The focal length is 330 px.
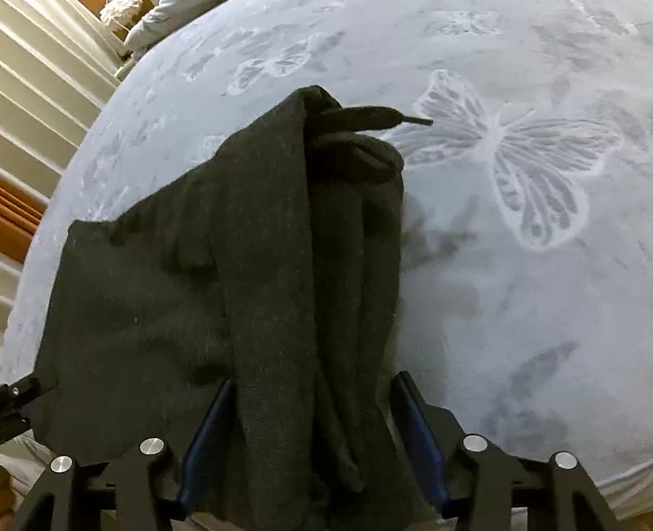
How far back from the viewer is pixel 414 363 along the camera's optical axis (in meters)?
0.12

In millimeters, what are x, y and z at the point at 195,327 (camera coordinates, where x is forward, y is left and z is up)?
(149, 63, -29)

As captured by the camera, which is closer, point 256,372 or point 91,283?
point 256,372

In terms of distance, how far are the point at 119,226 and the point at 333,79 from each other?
20.4 centimetres

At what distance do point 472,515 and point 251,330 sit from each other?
8.7 cm

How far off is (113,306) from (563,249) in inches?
9.86

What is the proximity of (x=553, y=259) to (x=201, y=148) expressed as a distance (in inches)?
10.98

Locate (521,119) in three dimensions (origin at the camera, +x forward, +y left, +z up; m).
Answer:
(0.146, -0.106, 0.082)

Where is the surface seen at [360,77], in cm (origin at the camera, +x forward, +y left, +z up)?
(21.9, -2.7, 14.2)

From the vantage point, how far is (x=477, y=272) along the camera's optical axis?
124mm

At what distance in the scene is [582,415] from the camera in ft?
0.27

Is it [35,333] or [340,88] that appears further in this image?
[35,333]

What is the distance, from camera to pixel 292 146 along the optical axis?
0.390 feet

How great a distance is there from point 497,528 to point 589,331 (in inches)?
3.41

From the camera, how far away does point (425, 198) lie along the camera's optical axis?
0.15 metres

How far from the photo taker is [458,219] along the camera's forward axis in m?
0.14

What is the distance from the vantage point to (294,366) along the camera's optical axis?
0.10m

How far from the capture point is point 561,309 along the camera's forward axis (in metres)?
0.10

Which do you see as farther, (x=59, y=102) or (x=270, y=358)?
(x=59, y=102)

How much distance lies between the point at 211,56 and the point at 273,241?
19.41 inches

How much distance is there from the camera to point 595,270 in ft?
0.33

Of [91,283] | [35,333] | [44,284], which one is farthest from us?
[44,284]

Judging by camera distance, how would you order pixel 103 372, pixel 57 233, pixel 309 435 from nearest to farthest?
pixel 309 435
pixel 103 372
pixel 57 233
